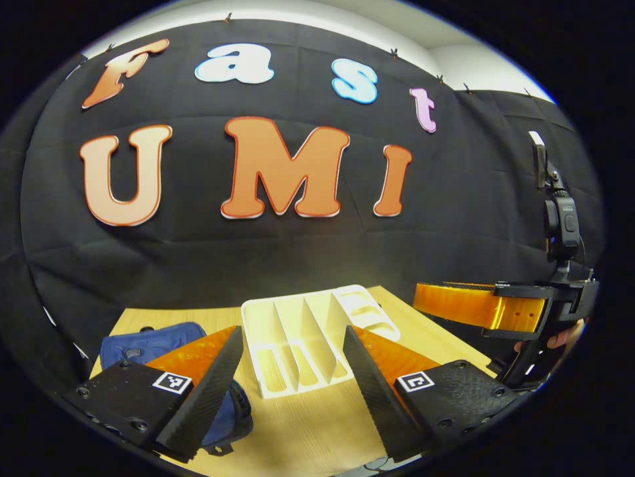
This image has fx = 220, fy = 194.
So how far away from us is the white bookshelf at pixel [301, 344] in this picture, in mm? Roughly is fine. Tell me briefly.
Maybe 560mm.

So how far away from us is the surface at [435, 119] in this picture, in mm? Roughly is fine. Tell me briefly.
Maybe 740mm.

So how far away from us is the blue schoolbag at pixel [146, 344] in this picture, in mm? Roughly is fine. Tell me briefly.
Maybe 350mm.

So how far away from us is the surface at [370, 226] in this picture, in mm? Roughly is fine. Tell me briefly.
Maybe 786mm.

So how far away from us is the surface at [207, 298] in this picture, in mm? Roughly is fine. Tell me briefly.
Maybe 652mm.

